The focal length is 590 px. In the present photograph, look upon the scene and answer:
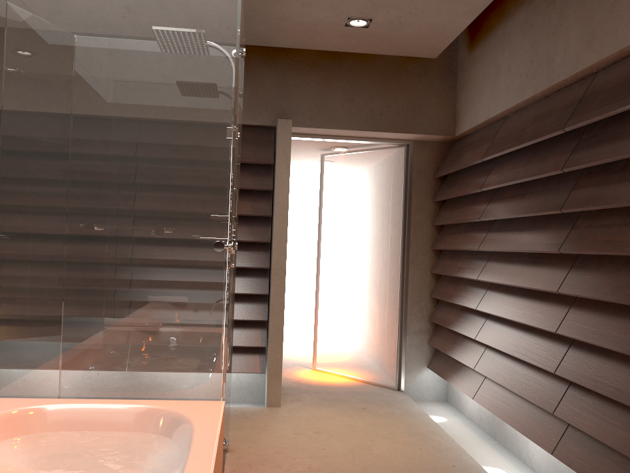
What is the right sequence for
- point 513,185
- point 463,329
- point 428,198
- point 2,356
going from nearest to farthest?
point 2,356 < point 513,185 < point 463,329 < point 428,198

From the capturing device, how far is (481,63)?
403cm

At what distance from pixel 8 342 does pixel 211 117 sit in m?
1.17

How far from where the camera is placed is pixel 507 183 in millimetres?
3368

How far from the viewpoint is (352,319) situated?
5065mm

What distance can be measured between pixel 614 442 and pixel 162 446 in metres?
1.71

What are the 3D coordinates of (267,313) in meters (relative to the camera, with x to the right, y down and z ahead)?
(-0.35, 0.58, 4.43)

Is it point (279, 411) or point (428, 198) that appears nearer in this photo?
point (279, 411)

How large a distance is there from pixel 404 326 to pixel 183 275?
2721 millimetres

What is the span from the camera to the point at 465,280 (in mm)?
4184

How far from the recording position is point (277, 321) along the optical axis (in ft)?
13.4

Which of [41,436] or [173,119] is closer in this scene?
[41,436]

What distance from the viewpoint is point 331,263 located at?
5.26 meters

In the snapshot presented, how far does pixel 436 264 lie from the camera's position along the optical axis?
4.68 metres

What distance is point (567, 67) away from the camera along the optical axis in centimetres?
291

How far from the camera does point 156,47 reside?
2.33 metres

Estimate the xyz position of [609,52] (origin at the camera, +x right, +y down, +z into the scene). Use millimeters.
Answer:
(1273, -798, 2572)

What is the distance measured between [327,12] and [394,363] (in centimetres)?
272

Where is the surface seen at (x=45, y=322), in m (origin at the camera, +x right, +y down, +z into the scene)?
(-1.04, 0.33, 2.27)

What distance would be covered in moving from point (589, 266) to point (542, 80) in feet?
3.60

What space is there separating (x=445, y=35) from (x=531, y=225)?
4.56 feet

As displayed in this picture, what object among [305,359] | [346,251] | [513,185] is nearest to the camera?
[513,185]

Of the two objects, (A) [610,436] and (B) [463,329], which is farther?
(B) [463,329]
